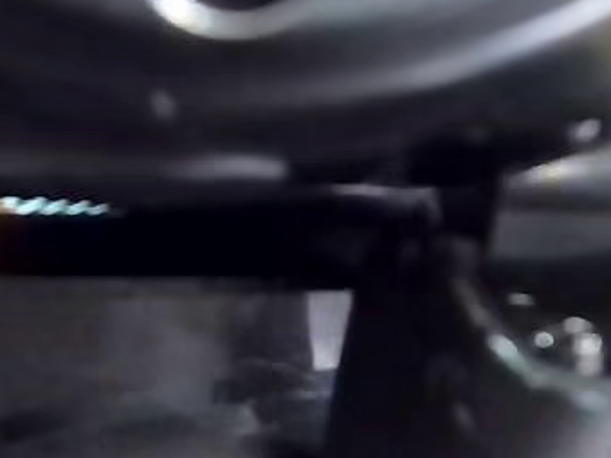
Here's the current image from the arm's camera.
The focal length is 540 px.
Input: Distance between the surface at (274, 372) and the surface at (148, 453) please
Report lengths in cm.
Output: About 2.6 centimetres
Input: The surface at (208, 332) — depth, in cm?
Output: About 7.5 centimetres
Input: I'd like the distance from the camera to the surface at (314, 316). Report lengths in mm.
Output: About 76 millimetres
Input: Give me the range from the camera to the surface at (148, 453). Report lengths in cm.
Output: About 8.1 centimetres
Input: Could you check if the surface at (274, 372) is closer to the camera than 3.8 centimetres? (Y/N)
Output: N
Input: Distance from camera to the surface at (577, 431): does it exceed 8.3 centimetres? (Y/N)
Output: N
